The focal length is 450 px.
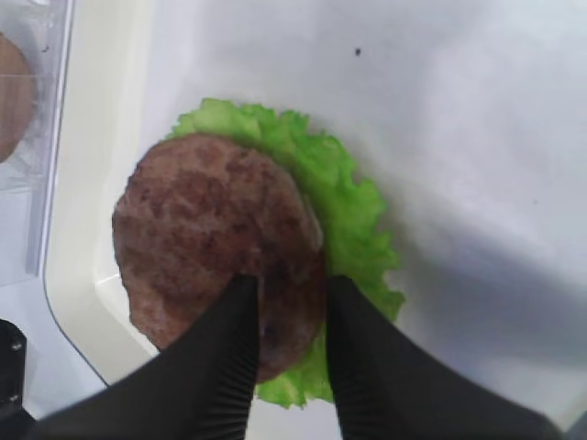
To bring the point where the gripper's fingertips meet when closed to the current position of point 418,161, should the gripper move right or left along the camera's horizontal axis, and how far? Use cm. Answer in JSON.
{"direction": "right", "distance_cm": 3.9}

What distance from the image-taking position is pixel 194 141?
0.144 metres

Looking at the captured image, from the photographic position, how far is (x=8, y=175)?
28.6 cm

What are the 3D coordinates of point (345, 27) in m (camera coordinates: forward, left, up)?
(0.147, -0.016, 0.058)

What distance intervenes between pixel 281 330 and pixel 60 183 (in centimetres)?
16.2

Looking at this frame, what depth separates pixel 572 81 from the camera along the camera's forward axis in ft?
0.380

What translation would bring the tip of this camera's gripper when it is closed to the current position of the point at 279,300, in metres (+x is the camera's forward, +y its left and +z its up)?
(0.009, 0.004, -0.002)

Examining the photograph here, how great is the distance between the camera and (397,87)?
0.463 feet

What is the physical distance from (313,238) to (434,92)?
0.057 metres

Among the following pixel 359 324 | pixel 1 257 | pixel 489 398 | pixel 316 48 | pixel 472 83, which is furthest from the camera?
pixel 1 257

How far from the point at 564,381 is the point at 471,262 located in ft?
0.138

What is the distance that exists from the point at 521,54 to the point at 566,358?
87 millimetres

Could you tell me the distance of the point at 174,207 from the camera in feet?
0.500

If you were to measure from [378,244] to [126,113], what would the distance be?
0.498ft

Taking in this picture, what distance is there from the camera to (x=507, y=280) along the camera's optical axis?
0.442 ft

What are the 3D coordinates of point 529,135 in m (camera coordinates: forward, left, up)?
(0.124, -0.064, 0.019)

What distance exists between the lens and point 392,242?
0.502ft

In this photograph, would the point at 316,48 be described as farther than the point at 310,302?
Yes

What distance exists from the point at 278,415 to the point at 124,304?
0.119m

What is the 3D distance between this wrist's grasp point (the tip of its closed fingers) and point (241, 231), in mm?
27

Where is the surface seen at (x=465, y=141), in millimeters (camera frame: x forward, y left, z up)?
(133, -50, 19)

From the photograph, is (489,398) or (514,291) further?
(514,291)

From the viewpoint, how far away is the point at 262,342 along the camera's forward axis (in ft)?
0.435

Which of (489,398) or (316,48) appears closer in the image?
(489,398)

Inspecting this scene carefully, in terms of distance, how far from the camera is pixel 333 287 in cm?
10.9

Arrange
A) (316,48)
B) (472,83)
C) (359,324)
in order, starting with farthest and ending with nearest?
(316,48)
(472,83)
(359,324)

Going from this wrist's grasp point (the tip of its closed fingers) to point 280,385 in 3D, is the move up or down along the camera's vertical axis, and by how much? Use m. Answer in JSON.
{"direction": "down", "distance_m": 0.041}
